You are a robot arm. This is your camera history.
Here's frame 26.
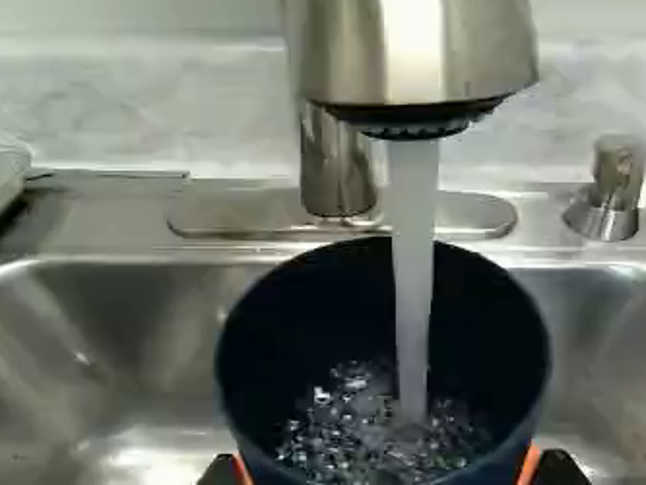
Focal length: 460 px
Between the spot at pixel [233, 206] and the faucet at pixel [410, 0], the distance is 28.8cm.
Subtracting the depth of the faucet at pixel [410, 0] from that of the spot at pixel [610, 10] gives 26.6cm.
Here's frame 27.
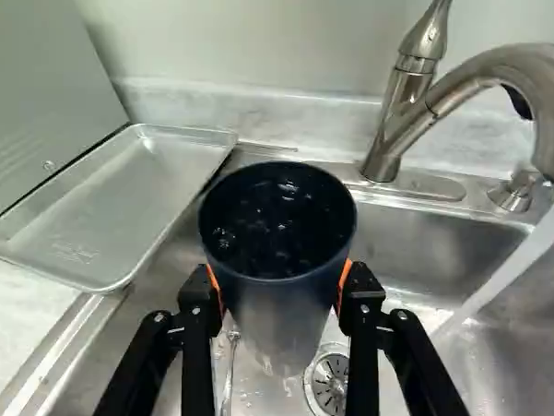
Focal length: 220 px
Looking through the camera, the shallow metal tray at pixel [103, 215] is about 29.0cm away.
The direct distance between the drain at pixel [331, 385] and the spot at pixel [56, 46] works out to 65.2cm.
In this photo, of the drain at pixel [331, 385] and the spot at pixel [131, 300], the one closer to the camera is the spot at pixel [131, 300].
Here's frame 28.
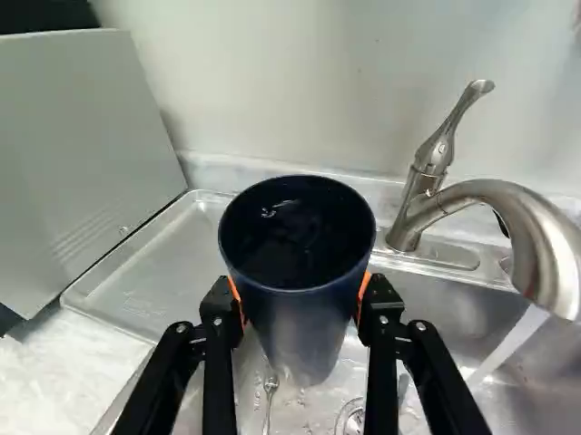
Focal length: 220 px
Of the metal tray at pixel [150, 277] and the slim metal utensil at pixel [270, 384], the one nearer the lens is the metal tray.
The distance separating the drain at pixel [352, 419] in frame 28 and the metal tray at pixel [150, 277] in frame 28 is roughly 41.6cm.
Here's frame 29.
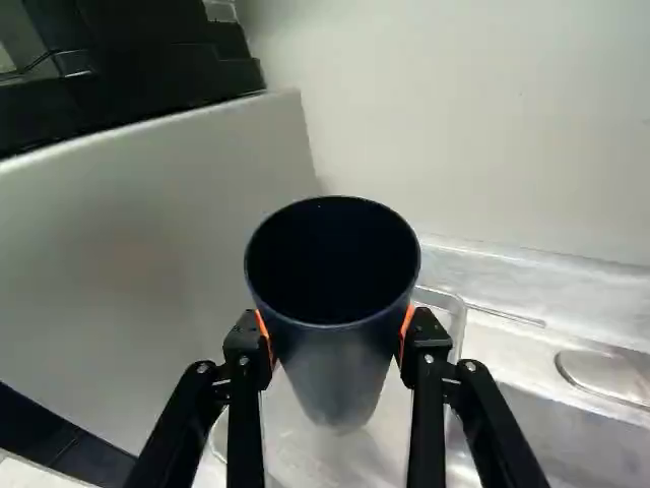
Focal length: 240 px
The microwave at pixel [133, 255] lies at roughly 17.5cm from the camera.
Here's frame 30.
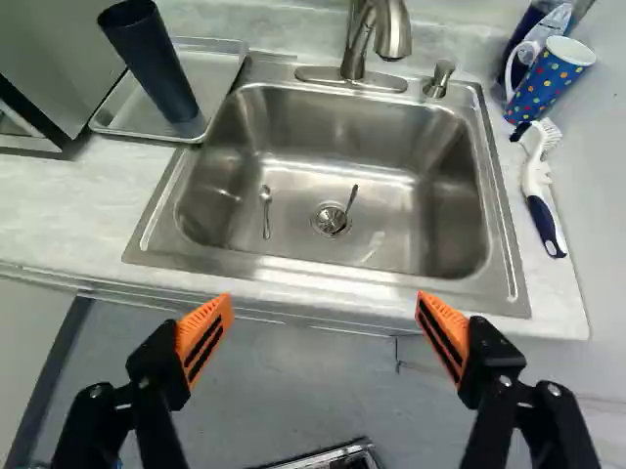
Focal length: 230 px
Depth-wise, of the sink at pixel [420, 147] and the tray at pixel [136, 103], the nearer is the tray.
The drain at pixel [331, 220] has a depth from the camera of 59.8cm.
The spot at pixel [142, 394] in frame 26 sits 39.5cm from the camera.
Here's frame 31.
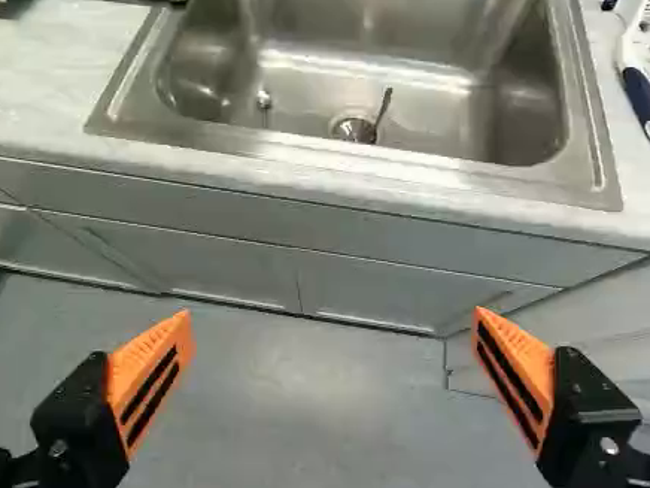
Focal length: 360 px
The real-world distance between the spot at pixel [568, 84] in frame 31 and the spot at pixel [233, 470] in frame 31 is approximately 106.4cm.
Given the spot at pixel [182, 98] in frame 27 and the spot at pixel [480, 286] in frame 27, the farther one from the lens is the spot at pixel [182, 98] in frame 27.
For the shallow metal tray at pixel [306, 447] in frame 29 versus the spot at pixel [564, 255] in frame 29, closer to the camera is the shallow metal tray at pixel [306, 447] in frame 29.
